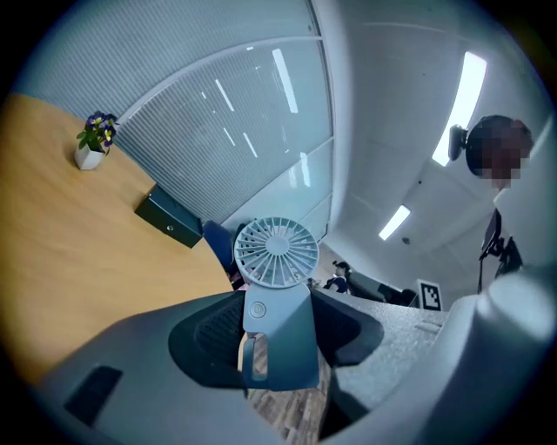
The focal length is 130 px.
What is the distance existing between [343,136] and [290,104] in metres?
1.074

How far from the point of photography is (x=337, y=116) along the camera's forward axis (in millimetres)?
1249

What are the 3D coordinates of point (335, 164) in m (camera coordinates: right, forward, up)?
(0.923, 1.869, 0.925)

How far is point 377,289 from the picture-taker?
0.184m

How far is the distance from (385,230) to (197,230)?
12.450 feet

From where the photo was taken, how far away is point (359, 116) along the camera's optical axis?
1450 millimetres

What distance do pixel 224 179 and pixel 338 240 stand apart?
13.161 ft

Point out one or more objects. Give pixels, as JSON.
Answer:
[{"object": "fan", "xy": [278, 286]}]

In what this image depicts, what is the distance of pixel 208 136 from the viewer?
727mm

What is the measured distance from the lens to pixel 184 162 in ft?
2.394

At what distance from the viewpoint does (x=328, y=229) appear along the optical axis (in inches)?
148.64

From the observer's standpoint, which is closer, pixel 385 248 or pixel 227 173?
pixel 227 173

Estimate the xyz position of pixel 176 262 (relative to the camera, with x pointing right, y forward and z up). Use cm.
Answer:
(-30.6, 33.5, -12.1)

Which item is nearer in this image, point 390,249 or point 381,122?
point 381,122

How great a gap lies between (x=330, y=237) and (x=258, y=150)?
383.5 cm

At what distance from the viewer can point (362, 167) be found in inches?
98.74

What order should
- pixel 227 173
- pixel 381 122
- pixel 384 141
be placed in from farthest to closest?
pixel 384 141 → pixel 381 122 → pixel 227 173

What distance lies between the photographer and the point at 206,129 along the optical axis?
691mm
